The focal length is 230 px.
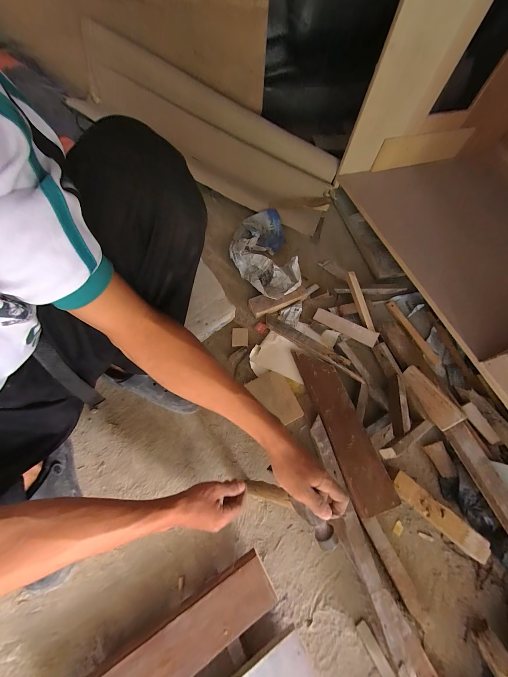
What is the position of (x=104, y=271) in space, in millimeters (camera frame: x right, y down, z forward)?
(-151, -68, 235)

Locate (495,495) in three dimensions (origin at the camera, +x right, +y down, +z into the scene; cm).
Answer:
(49.5, 32.1, 47.5)

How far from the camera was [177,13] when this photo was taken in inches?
25.68

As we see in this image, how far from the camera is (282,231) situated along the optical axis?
791 millimetres

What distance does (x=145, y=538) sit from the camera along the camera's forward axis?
0.46 meters

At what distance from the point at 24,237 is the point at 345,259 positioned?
0.83 m

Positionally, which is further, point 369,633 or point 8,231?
point 369,633

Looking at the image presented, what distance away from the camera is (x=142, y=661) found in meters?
0.37

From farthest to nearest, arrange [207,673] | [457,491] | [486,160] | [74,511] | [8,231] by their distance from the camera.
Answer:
[486,160]
[457,491]
[207,673]
[74,511]
[8,231]

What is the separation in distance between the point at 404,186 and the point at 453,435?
41.87 inches

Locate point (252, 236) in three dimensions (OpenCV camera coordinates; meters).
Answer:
(-0.004, -0.322, 0.729)

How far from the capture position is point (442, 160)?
931 millimetres

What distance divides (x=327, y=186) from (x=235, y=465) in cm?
96.6

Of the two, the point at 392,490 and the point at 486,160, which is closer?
the point at 392,490

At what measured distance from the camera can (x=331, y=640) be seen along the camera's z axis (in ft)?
1.36

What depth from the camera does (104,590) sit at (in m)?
0.43

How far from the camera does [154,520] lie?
343 mm

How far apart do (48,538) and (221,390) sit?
0.832 feet

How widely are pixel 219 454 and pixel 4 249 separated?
49.7 centimetres

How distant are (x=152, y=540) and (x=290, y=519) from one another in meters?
0.28

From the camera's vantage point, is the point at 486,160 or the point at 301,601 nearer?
the point at 301,601

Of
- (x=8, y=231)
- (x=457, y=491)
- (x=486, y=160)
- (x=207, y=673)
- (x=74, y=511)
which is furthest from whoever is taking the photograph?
(x=486, y=160)

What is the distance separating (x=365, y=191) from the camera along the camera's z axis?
106.3cm
